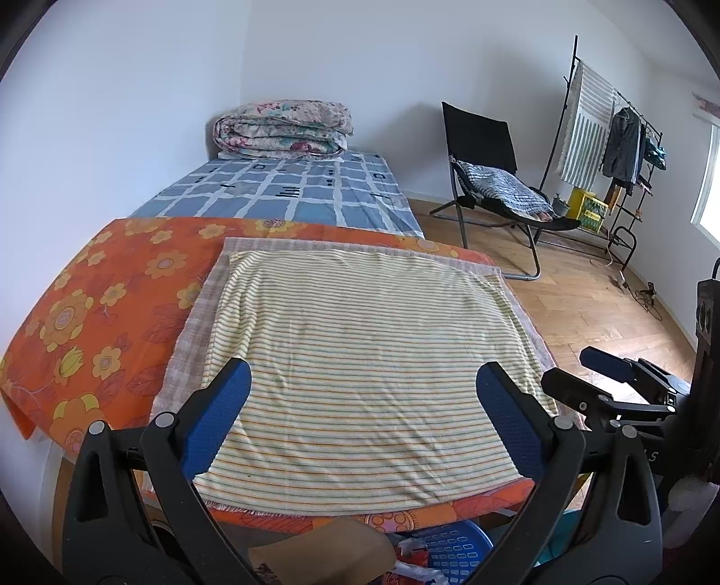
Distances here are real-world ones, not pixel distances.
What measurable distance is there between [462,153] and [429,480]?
1.618m

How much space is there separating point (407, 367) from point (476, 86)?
1.963 meters

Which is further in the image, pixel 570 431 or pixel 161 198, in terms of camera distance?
pixel 161 198

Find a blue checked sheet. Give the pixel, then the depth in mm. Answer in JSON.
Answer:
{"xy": [288, 189], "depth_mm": 946}

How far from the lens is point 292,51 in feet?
4.209

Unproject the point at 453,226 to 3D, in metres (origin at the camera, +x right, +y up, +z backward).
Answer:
(0.582, 0.367, -1.661)

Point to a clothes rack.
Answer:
(568, 88)

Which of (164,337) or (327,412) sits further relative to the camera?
(164,337)

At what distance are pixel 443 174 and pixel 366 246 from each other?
1.537 m

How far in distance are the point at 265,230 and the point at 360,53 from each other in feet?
5.044

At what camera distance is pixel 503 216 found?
1.049 meters

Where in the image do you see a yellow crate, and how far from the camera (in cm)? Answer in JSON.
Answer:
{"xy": [585, 209], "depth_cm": 153.0}

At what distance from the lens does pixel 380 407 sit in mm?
324

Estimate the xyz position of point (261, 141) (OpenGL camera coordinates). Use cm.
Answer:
(-51.4, 73.4, -122.8)

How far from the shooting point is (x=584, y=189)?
147.3 cm

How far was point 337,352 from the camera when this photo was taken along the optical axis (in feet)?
1.251

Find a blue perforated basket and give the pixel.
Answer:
(454, 551)

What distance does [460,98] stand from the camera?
1497mm

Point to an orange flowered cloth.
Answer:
(103,306)

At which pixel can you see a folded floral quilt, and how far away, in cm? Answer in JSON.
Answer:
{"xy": [283, 128], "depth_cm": 121.3}

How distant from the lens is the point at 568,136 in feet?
4.182

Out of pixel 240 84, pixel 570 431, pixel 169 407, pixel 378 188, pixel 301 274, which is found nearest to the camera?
pixel 570 431

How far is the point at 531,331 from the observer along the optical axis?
494 mm
